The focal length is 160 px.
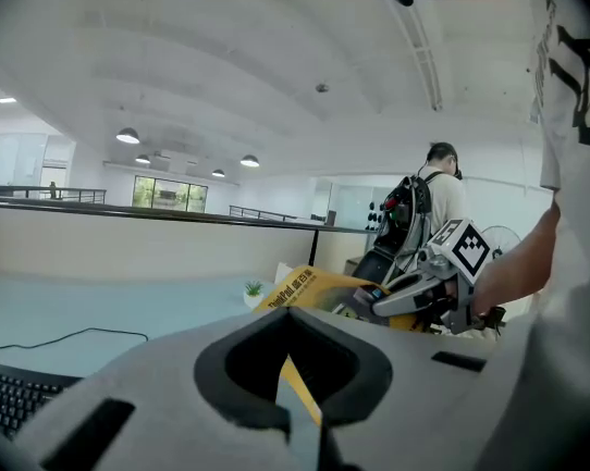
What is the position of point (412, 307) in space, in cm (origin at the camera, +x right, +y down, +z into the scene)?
(16.1, 10.0, 19.2)

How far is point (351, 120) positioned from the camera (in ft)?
11.408

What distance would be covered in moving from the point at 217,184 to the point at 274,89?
14.653ft

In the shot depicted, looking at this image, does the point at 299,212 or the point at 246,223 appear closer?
the point at 246,223

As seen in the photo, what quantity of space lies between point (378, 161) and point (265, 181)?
412.3 cm

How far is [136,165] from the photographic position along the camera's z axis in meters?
4.491

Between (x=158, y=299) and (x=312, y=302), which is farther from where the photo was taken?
(x=158, y=299)

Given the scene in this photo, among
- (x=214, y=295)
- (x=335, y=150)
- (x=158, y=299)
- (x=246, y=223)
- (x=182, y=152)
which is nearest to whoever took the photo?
(x=158, y=299)

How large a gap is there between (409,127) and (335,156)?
1.888m

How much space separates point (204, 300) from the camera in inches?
19.61

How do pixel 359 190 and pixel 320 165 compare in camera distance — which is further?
pixel 359 190

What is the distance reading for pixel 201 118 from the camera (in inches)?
146.25

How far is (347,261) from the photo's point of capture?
5.251 ft

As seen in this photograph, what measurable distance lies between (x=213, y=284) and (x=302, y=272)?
0.514 m

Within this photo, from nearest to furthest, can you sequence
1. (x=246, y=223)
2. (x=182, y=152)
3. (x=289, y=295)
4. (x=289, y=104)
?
1. (x=289, y=295)
2. (x=246, y=223)
3. (x=289, y=104)
4. (x=182, y=152)

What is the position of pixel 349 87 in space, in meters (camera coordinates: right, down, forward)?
(1.157, -2.953, 2.492)

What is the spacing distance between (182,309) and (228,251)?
1.156 feet

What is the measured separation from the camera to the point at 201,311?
1.454 feet

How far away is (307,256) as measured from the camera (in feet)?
3.813

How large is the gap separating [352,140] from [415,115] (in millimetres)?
1561

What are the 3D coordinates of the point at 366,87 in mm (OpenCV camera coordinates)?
(1419, -2806, 2318)

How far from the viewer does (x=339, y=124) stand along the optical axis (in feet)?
12.226

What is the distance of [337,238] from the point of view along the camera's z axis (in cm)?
140.1
